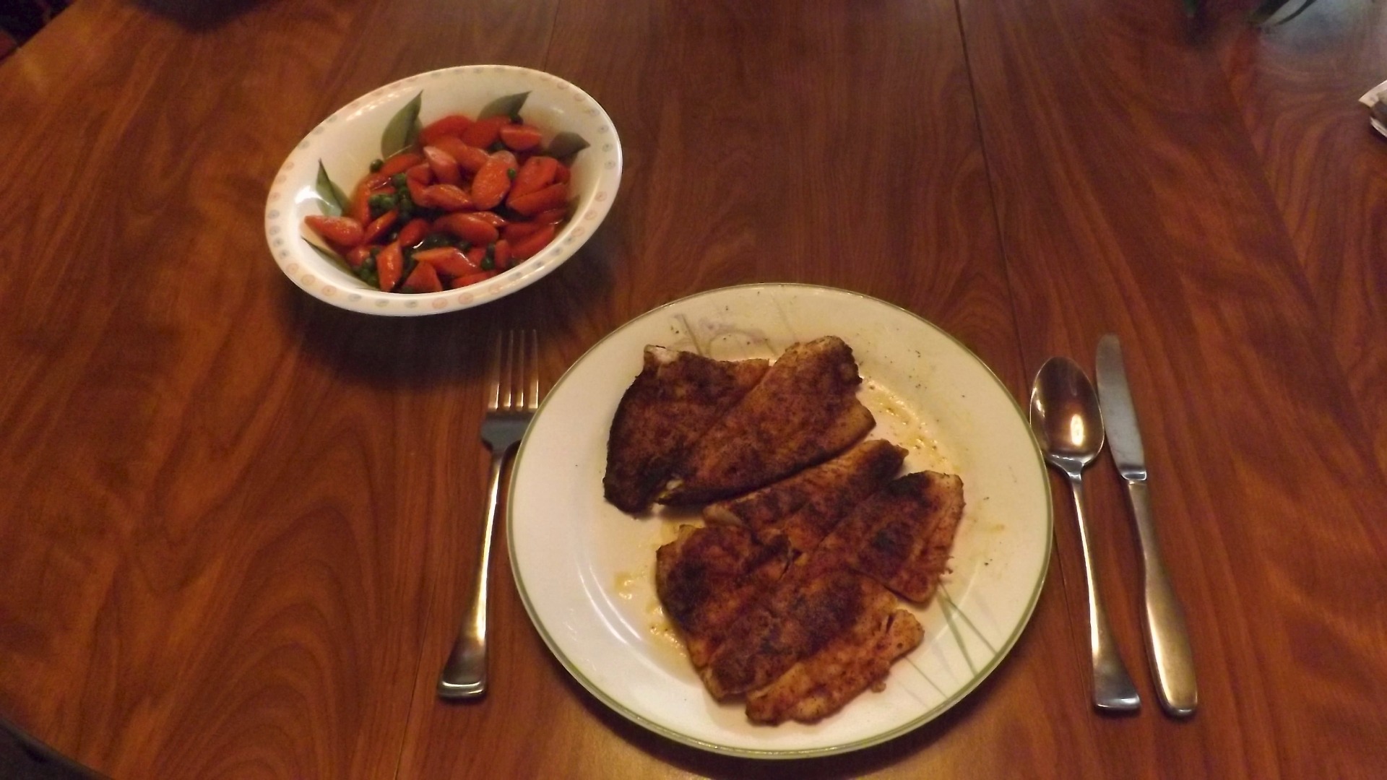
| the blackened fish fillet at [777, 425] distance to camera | 50.0cm. |
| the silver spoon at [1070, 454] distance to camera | 48.7cm. |
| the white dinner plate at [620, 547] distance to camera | 47.3cm. |
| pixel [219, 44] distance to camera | 76.1cm. |
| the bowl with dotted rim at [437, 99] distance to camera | 63.3cm. |
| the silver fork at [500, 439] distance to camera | 51.0cm. |
